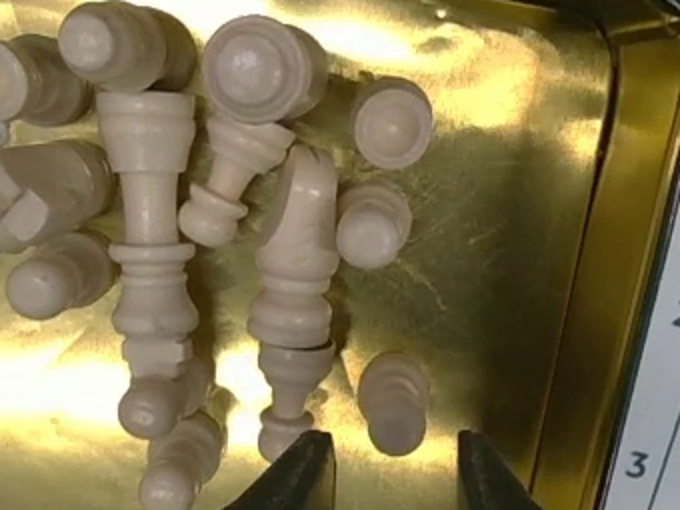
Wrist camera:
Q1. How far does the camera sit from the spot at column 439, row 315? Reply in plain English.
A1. The image puts the spot at column 439, row 315 at a depth of 7.3 inches.

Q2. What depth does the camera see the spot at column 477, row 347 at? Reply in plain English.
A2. The distance from the camera to the spot at column 477, row 347 comes out to 7.4 inches.

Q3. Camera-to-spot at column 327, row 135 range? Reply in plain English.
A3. The spot at column 327, row 135 appears at a camera distance of 7.1 inches.

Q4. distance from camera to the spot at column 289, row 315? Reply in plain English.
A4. From the lens, the spot at column 289, row 315 is about 6.7 inches away.

